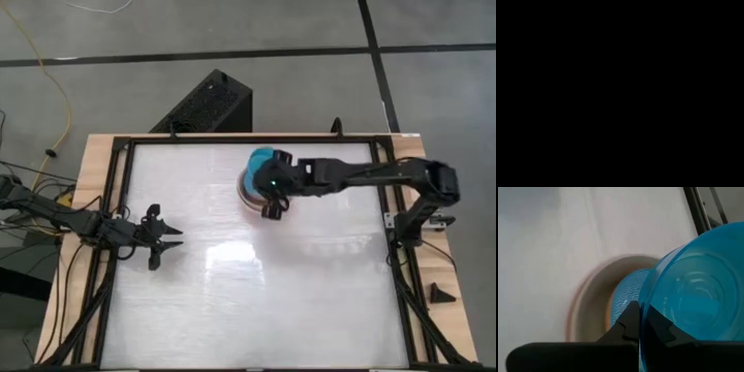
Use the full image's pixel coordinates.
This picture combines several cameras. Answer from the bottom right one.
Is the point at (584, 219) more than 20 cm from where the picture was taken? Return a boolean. True
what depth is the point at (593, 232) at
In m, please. 0.325 m.
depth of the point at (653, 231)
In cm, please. 36.8 cm.
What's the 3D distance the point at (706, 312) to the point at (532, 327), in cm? 23.4 cm.
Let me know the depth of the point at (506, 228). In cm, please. 28.1 cm.
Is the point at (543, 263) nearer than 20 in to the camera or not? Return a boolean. True
